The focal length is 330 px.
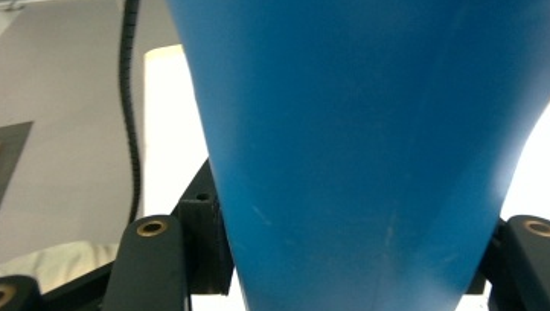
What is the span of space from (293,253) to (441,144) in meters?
0.031

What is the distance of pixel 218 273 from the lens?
7.8 cm

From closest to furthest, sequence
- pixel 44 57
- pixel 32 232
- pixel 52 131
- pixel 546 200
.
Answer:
pixel 546 200, pixel 32 232, pixel 52 131, pixel 44 57

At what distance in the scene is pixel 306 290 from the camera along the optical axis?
6.5 centimetres

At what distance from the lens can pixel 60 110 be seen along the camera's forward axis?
969mm

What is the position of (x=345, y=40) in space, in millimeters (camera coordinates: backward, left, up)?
(-36, -8, 13)

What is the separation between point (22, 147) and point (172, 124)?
0.650 meters

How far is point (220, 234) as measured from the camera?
77 mm

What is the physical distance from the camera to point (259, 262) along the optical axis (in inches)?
2.54

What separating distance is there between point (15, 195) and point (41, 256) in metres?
0.408

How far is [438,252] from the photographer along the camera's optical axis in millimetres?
58

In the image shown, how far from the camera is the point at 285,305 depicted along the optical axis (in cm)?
7.0

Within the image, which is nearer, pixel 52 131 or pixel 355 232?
pixel 355 232

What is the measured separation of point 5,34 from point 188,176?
1.540 m

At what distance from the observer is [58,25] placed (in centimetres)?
144.3

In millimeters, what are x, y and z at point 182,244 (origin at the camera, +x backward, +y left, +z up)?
(-67, 19, -18)

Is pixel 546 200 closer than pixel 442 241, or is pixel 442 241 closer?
pixel 442 241

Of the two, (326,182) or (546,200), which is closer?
(326,182)

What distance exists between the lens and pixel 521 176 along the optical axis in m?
0.317

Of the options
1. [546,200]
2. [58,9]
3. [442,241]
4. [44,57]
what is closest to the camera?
[442,241]

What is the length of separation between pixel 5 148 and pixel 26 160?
0.097m

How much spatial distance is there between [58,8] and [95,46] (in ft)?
1.863

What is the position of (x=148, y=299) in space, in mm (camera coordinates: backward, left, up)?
(-53, 20, -23)
